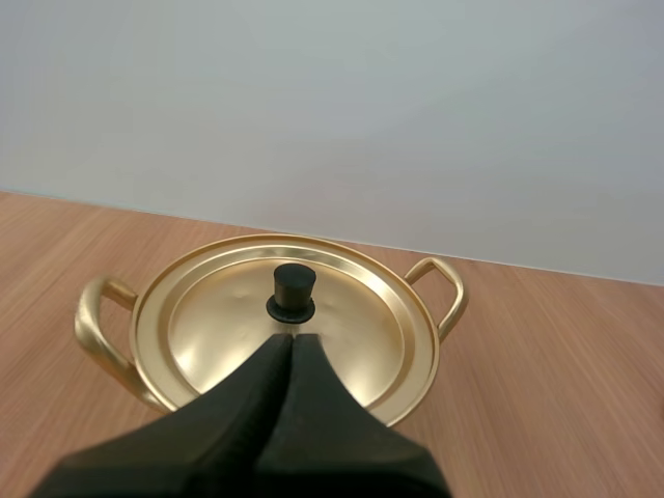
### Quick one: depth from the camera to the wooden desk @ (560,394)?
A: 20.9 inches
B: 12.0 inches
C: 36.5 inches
B: 12.0 inches

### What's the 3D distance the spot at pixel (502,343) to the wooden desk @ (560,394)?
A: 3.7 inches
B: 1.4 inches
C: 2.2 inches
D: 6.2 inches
C: 2.2 inches

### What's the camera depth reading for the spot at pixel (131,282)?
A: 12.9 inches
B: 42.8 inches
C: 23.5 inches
A: 12.9 inches

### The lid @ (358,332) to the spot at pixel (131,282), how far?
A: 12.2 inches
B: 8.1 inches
B: 8.1 inches

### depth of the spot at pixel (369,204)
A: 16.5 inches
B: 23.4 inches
A: 16.5 inches

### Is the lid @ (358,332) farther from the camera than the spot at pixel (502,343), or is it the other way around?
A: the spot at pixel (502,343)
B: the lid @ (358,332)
A: the spot at pixel (502,343)

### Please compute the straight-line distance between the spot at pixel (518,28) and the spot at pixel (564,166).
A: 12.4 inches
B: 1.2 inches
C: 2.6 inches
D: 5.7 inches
D: 5.7 inches

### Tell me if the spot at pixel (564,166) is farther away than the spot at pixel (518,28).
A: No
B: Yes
B: Yes

